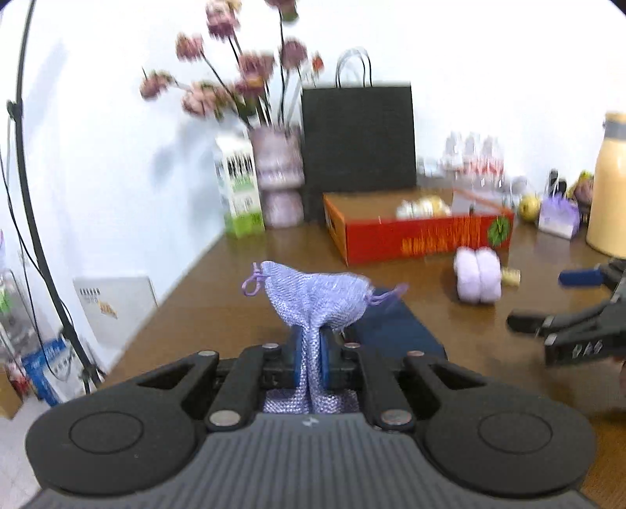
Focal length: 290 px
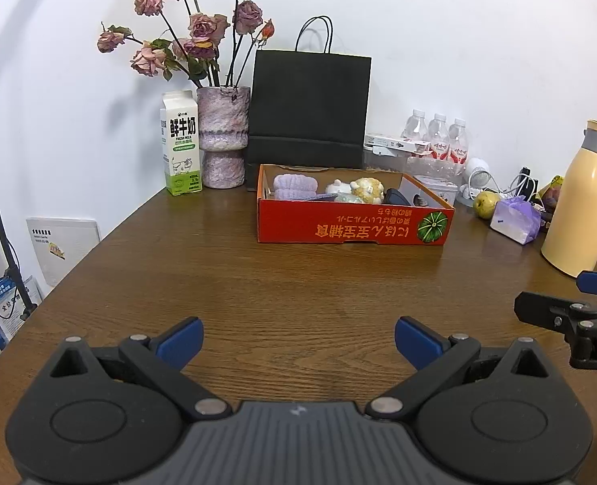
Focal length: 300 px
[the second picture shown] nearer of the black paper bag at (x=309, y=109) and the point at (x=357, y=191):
The point at (x=357, y=191).
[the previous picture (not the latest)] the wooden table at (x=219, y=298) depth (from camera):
38.6 centimeters.
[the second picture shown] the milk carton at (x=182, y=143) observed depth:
58.9 centimeters.
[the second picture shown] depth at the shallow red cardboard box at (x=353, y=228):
45.4 centimeters.
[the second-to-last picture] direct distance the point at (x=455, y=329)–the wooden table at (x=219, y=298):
30.0 centimeters.
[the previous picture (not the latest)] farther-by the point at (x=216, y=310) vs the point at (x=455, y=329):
8.1 centimeters.
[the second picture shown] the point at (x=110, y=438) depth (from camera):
4.1 centimeters.
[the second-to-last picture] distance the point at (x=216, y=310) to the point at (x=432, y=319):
26.1 centimeters.
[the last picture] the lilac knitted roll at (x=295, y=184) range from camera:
52.1 centimeters.
